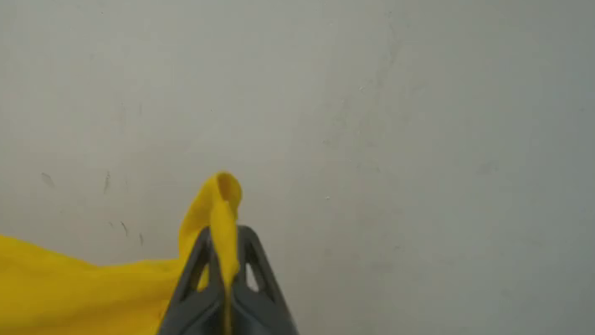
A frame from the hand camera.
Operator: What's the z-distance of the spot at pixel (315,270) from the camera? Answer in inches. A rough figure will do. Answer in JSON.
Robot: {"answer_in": 18}
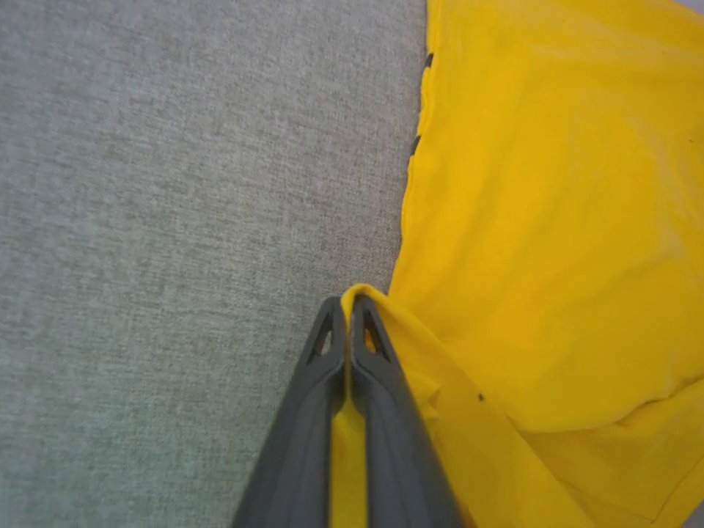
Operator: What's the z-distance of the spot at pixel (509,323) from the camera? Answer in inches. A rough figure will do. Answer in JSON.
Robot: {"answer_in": 6}
